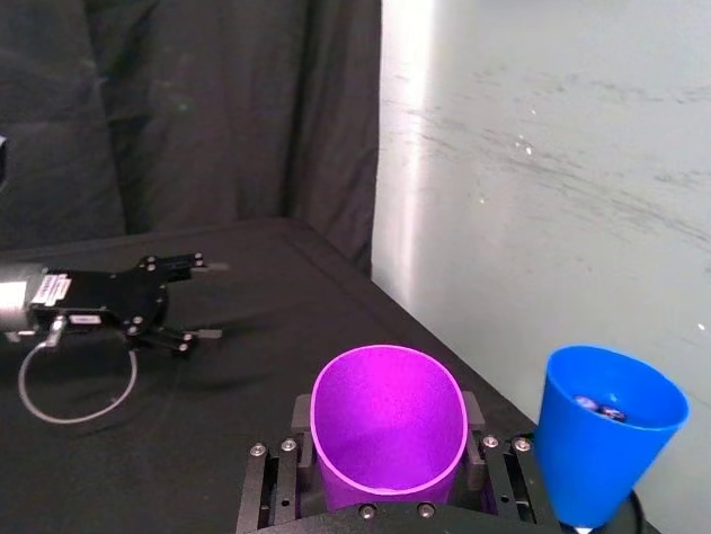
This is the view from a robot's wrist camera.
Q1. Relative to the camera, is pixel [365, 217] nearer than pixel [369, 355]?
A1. No

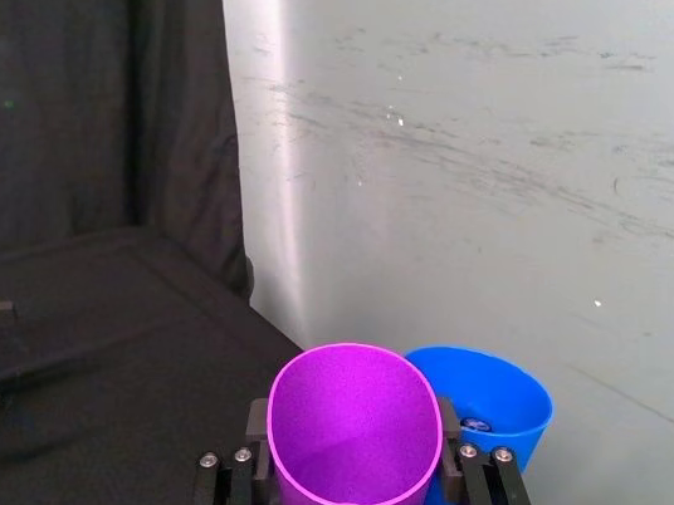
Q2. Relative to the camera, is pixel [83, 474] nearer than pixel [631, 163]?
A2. Yes

